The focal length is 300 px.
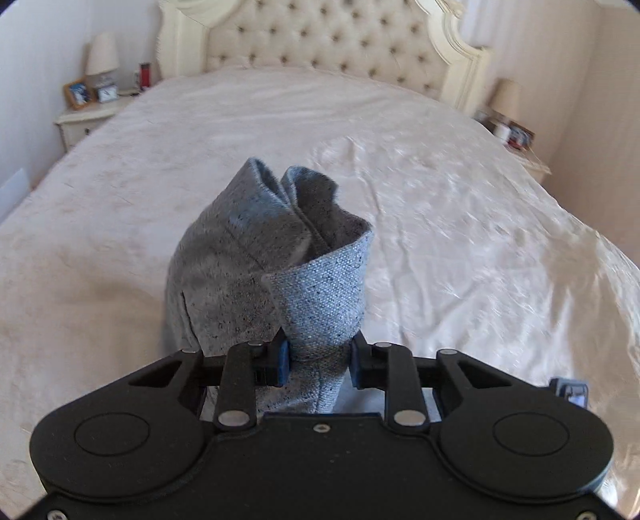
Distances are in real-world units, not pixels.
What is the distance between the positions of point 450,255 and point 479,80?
4.501 ft

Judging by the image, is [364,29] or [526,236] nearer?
[526,236]

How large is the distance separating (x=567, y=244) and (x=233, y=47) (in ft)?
5.284

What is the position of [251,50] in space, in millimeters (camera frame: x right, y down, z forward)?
(-358, -1068, 1184)

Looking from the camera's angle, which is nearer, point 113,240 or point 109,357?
point 109,357

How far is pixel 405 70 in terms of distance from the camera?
1259 millimetres

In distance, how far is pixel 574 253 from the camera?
53.7 centimetres

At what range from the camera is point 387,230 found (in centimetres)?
51.0

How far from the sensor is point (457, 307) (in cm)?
40.6

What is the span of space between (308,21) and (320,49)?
0.165m

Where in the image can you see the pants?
(280, 256)

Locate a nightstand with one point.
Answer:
(88, 116)

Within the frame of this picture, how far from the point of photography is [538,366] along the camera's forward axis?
345 millimetres

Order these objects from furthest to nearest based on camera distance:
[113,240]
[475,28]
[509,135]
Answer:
[509,135] > [475,28] > [113,240]

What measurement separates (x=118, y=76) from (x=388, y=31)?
1478mm

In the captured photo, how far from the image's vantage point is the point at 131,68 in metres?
1.138

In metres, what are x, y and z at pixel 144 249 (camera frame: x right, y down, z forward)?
(-0.270, -0.020, 0.392)

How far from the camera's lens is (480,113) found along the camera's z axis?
1.443 meters

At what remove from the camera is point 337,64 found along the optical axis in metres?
1.257

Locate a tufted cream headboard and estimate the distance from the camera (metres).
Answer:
(332,40), 1.163 metres
